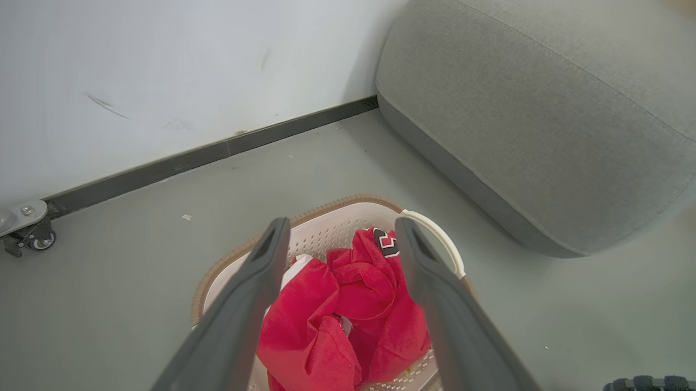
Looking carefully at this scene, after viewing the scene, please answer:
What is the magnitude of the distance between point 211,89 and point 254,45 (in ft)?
0.348

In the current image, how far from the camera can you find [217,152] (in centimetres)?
55.5

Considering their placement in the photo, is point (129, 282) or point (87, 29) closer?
point (87, 29)

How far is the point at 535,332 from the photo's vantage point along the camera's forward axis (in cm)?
43.9

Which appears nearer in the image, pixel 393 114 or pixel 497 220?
pixel 497 220

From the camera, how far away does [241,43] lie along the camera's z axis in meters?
0.430

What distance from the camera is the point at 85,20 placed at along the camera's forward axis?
295 millimetres

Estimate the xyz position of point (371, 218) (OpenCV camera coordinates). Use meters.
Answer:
(0.035, 0.044, 0.386)

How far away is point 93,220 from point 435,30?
2.251 feet

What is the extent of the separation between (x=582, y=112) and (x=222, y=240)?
0.578 m

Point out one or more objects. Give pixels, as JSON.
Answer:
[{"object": "clothing", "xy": [348, 320]}]

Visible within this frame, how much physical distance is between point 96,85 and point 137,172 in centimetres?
17.7

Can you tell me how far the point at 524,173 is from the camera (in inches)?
16.58

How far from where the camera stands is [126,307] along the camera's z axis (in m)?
0.372

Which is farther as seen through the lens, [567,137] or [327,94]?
[327,94]

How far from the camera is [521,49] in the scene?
377 mm

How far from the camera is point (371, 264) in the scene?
35.0 cm

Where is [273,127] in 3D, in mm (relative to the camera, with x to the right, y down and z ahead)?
(-169, -138, 605)
